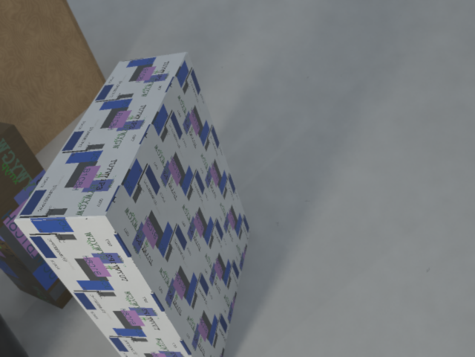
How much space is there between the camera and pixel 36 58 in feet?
2.394

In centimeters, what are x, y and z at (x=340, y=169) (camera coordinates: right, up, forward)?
(11.5, 1.0, 56.7)

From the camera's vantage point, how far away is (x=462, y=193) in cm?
49.7

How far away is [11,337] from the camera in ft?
1.490

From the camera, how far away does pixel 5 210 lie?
0.444m

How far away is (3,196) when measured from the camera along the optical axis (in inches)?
17.30

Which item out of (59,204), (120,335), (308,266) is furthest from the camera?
(308,266)

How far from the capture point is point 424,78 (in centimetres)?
65.1

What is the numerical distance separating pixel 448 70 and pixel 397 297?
1.157ft

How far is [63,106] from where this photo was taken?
2.569 feet

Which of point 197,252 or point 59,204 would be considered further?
point 197,252

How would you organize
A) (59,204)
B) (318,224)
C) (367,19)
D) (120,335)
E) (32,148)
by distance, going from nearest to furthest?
(59,204), (120,335), (318,224), (32,148), (367,19)

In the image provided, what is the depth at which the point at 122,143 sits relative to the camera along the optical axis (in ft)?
1.057

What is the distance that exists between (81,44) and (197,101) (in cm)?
46.1

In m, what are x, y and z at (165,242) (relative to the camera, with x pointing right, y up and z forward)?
(-0.049, -0.043, 0.339)

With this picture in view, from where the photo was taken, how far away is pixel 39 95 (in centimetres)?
74.4

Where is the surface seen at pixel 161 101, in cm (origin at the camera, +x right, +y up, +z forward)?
(-5.3, 5.3, 34.9)

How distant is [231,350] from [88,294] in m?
0.154

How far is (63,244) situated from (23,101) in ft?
1.617

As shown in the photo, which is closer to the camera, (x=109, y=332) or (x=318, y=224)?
(x=109, y=332)

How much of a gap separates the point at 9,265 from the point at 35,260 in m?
0.043

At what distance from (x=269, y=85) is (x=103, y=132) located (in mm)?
429
